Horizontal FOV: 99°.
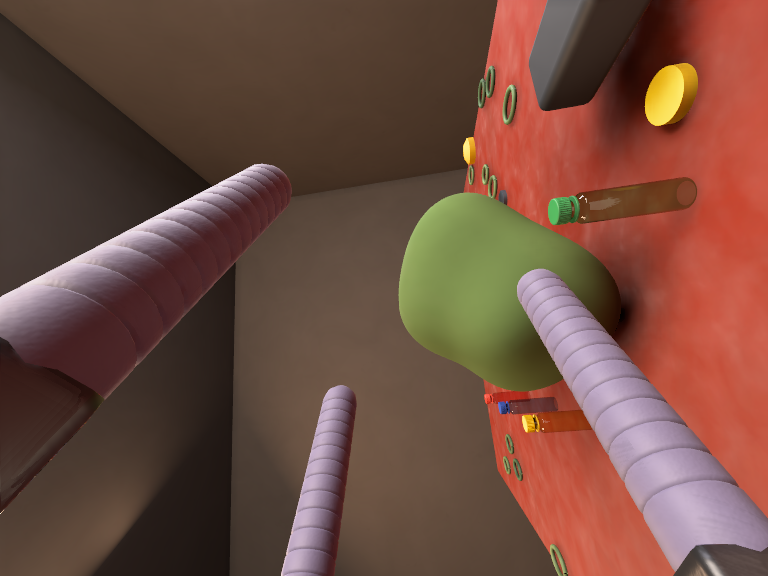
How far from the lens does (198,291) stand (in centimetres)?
6.0

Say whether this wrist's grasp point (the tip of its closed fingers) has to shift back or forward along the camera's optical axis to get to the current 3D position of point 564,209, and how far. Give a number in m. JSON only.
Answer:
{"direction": "forward", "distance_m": 0.085}

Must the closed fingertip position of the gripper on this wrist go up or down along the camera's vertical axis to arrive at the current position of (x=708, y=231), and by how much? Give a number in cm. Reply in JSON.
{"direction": "up", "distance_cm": 4.1}

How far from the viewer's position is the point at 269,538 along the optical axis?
235.6cm

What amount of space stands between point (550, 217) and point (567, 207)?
0.053ft

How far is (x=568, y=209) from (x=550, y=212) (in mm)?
15

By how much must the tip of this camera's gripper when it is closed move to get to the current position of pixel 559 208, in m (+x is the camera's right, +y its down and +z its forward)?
(0.121, -0.059, 0.085)

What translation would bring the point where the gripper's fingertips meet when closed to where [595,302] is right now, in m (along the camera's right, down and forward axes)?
(0.177, 0.008, 0.133)

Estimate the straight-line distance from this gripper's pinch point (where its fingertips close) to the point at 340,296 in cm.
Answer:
258.4

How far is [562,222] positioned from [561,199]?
0.016m

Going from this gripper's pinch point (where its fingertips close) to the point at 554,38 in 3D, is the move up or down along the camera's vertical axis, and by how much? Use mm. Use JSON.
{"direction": "up", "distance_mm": 189}

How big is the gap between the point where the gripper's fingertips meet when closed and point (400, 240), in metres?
2.630

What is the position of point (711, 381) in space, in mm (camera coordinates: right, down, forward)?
(223, 64, 223)

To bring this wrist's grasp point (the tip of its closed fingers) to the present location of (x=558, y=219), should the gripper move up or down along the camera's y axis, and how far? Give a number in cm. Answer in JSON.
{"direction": "up", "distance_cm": 5.2}

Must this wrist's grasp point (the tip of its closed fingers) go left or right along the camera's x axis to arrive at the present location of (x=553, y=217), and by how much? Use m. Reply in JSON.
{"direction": "right", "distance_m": 0.122}

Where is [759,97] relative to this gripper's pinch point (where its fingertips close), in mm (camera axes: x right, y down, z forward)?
(197, -104, 31)

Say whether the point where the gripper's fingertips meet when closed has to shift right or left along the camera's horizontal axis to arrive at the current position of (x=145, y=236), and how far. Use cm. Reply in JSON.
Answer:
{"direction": "left", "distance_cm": 3.9}

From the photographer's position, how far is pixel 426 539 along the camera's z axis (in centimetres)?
221.5

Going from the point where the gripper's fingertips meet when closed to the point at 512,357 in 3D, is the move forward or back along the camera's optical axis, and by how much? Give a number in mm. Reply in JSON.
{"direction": "forward", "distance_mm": 159}

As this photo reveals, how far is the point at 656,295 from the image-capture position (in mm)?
266
